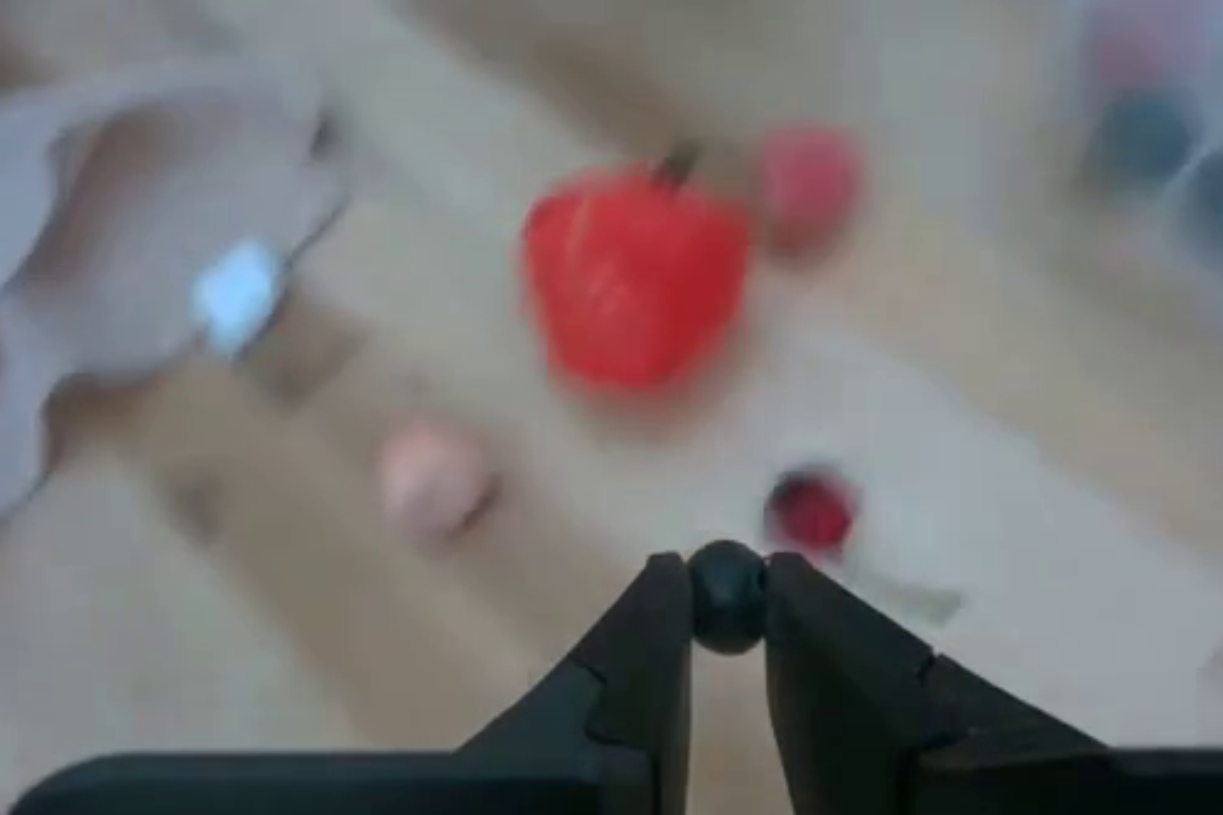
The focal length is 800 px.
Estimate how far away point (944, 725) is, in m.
0.06
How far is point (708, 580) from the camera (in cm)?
10.3
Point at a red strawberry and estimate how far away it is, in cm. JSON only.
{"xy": [634, 276], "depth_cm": 18.9}
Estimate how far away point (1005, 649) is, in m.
0.20
